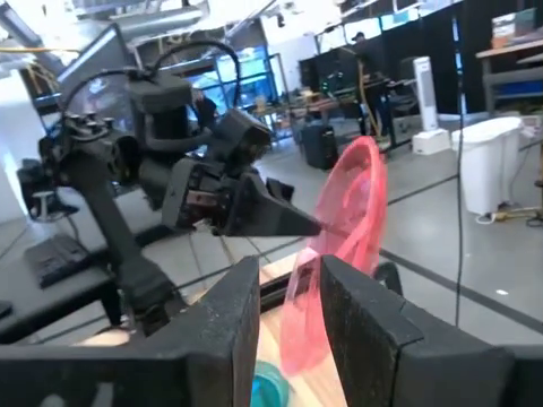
I wonder if the surface at 439,224 is further away from the camera than the surface at 433,276. Yes or no? Yes.
Could you estimate how far the surface at 199,110 is from the camera? I need it in m. Digits only. 0.36
How far does the surface at 199,110 sit from the surface at 257,43? I need it in m. Digits only. 5.74
Which of the surface at 361,122 and the surface at 449,252 is at the front, depth-wise? surface at 449,252
Find the depth of the surface at 257,43. I need it in m. Digits only. 5.60
Please estimate how far the surface at 3,145 lies from the surface at 439,224. I need it in m. Digits only. 5.69
Is it more than 3 metres from the camera to the surface at 3,145? Yes or no? Yes.
